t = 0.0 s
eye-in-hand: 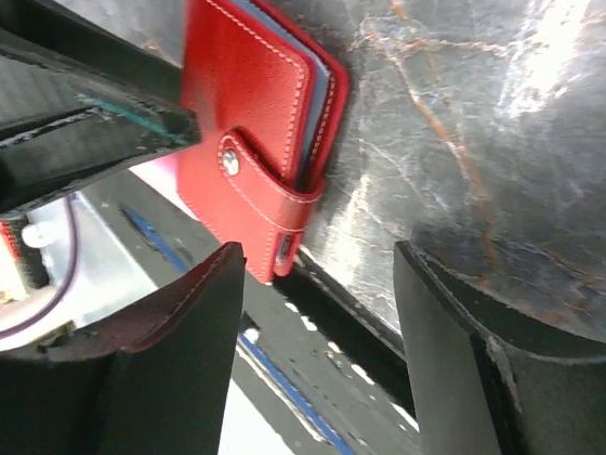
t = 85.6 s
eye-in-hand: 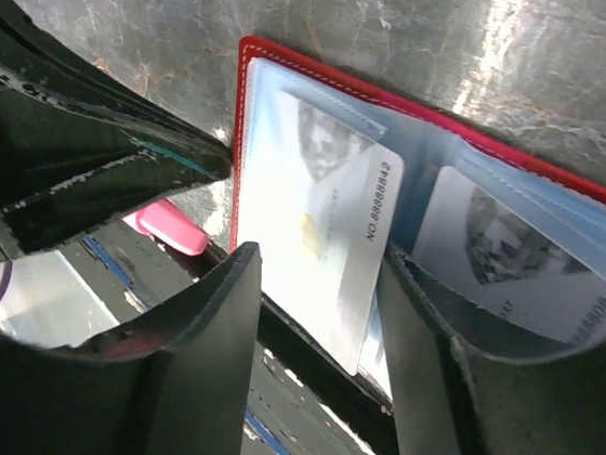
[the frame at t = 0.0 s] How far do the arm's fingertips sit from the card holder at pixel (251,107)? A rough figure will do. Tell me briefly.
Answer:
Measured at the fingertips, my distance to the card holder at pixel (251,107) is 5 cm.
